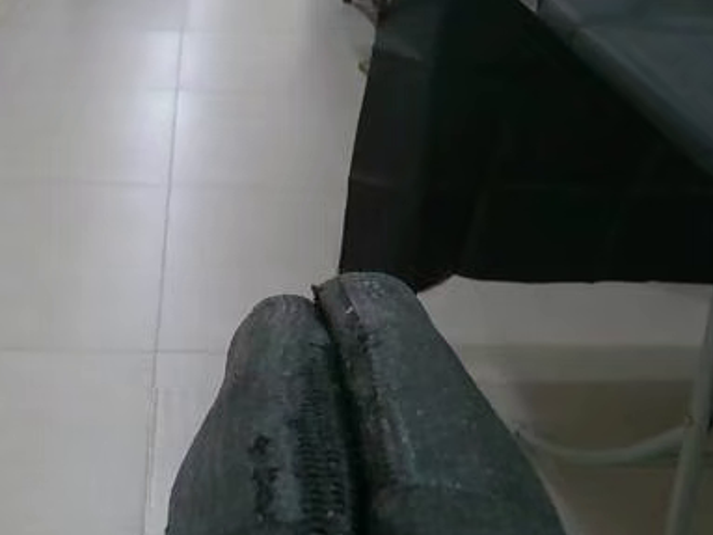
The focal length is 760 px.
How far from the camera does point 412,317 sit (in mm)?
84

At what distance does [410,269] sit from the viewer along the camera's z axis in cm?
102.4

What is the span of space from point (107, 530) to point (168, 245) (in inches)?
23.10

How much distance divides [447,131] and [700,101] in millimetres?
438

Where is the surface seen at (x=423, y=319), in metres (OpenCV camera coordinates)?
(0.007, 0.006, 0.086)

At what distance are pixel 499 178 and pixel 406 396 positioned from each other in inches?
36.34

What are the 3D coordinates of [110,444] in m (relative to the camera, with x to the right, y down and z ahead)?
(-0.331, 0.240, 1.004)

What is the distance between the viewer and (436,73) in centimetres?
85.5

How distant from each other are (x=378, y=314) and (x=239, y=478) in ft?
0.081

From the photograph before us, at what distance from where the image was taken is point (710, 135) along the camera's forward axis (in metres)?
0.448

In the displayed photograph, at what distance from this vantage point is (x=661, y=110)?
19.18 inches

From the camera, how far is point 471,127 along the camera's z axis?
90.8 centimetres

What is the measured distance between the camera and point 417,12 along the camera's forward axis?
837mm

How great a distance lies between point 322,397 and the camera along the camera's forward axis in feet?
0.238

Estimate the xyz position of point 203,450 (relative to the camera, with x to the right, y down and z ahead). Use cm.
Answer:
(-1.5, 1.8, 7.3)

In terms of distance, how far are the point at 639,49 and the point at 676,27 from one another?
2.95 inches

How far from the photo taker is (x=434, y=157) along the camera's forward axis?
922 millimetres

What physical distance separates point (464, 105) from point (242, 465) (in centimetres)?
85.3
